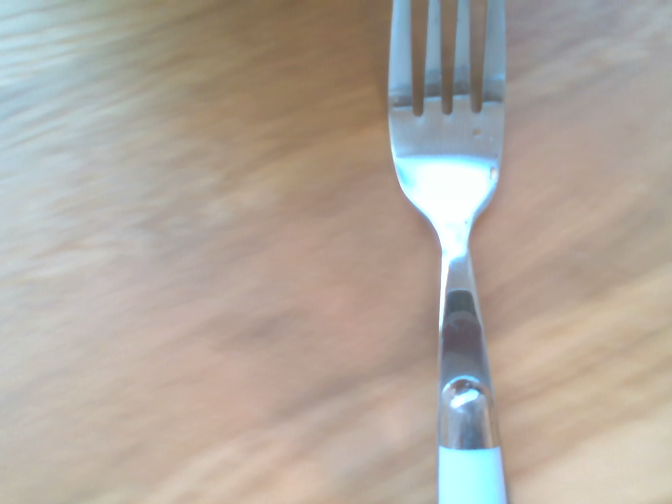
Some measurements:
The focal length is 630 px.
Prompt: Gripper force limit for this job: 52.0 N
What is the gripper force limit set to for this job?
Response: 52.0 N

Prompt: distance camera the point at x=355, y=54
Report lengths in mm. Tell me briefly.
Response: 170 millimetres, roughly.

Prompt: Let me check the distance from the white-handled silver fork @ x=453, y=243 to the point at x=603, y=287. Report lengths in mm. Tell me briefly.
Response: Close to 41 millimetres.

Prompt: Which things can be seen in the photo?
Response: A fork and a wood-grain surface.

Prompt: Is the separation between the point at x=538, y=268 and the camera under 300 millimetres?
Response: Yes.

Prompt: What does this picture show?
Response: A shiny metal fork with a pale handle lies on a wood-grain surface, with its tine tips and the end of its handle out of frame.

